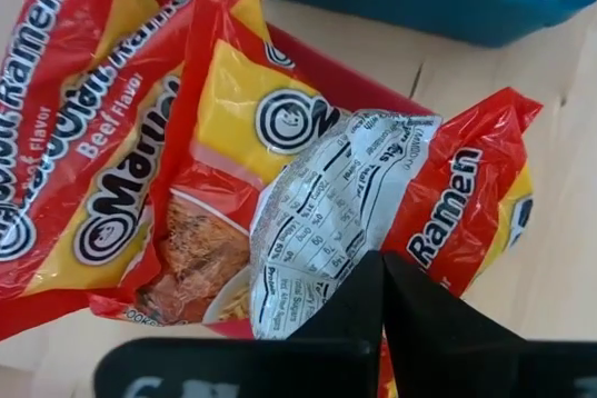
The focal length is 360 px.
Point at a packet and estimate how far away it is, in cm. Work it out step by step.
Pixel: (407, 186)
Edges: (251, 241), (528, 175)
Span in pixels = √((528 − 251)² + (241 − 175)²) = 285 px
Actual span ≈ 8.6 cm
Distance = focal length × actual span ÷ span in pixels = 360 × 8.6 ÷ 285 = 10.9 cm
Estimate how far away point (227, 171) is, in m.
0.12
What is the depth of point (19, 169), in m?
0.11
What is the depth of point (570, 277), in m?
0.22
